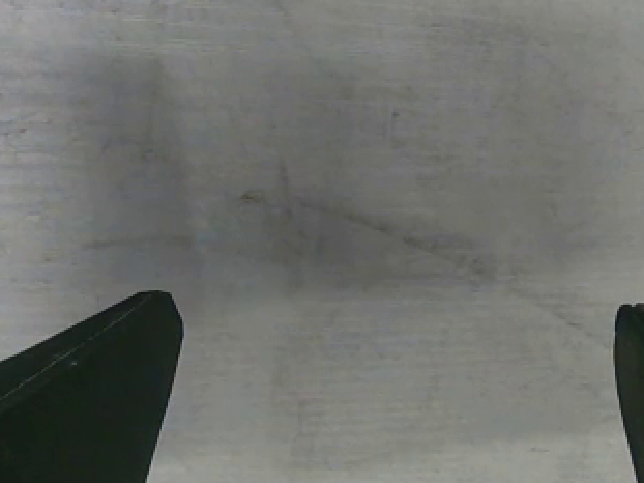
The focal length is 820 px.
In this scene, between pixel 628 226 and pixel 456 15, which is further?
pixel 628 226

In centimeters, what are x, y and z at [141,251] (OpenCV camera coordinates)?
(-3.4, 0.2, 16.4)

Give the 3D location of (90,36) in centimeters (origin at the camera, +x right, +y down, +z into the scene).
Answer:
(-3.9, -3.5, 14.3)

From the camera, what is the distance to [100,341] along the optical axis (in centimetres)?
12.2

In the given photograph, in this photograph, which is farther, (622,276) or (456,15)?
(622,276)

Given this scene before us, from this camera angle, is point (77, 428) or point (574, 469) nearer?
point (77, 428)

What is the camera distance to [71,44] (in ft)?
0.472

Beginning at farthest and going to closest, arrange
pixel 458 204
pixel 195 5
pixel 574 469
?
pixel 574 469 → pixel 458 204 → pixel 195 5

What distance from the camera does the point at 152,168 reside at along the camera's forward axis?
6.11 inches

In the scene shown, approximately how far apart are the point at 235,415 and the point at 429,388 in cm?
4.4

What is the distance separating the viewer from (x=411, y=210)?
162 mm

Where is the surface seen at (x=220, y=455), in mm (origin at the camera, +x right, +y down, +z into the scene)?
(-22, 48, 189)

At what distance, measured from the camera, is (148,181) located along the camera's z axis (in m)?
0.156

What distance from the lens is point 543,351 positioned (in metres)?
0.181

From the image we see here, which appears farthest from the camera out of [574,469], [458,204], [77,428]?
[574,469]

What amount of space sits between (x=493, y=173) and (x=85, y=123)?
0.077 meters

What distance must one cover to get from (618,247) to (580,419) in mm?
47

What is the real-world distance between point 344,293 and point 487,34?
0.060 metres

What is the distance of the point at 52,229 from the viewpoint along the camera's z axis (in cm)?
16.0

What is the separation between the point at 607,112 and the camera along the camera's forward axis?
0.504 feet

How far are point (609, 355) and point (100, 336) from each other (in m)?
0.115

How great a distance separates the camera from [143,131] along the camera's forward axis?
0.152 meters

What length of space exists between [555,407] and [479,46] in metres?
0.090
